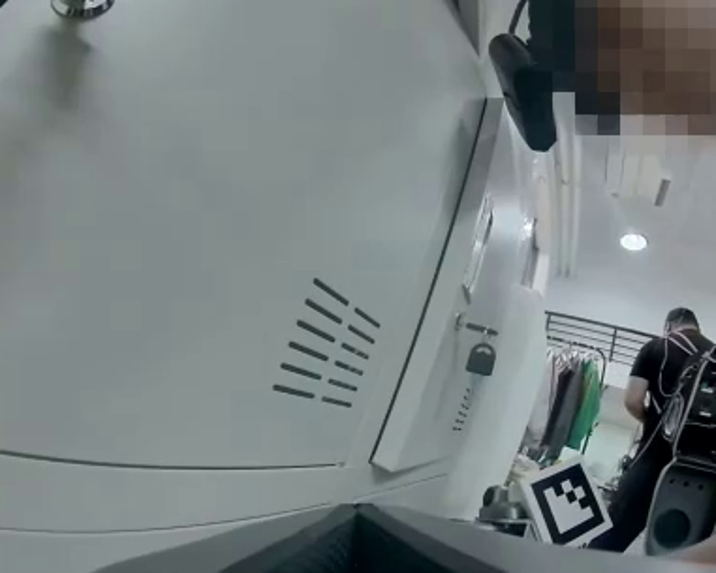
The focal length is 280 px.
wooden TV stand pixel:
Not found
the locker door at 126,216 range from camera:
3.1in
